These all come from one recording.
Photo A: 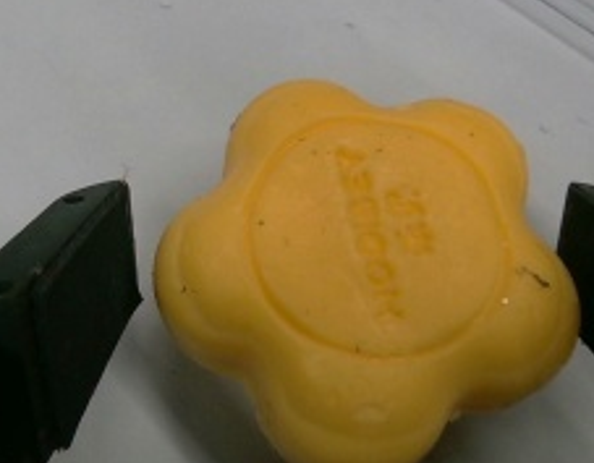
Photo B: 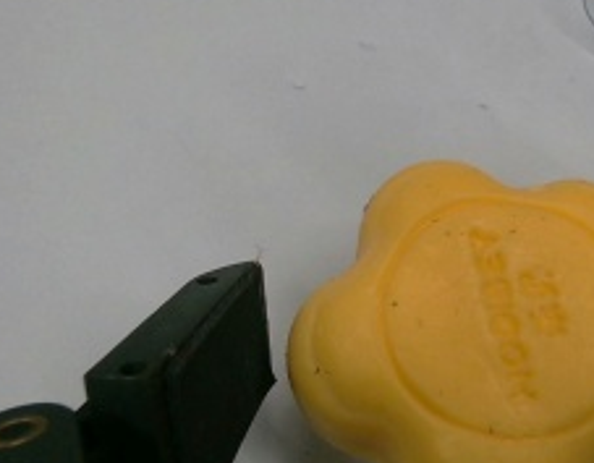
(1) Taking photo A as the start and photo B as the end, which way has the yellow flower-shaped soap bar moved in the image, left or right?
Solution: right
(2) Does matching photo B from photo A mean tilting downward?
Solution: no
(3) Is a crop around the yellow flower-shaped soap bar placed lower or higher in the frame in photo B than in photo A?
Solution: lower
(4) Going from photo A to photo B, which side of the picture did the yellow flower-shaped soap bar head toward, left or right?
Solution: right
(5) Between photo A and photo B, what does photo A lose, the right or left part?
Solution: left
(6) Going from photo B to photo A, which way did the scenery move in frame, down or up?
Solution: up
